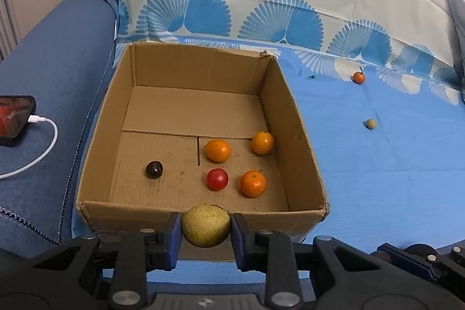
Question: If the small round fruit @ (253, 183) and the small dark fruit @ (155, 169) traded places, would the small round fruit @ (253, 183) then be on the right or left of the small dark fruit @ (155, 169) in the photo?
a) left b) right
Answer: a) left

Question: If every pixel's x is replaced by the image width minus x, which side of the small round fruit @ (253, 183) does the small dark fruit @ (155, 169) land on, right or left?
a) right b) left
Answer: a) right

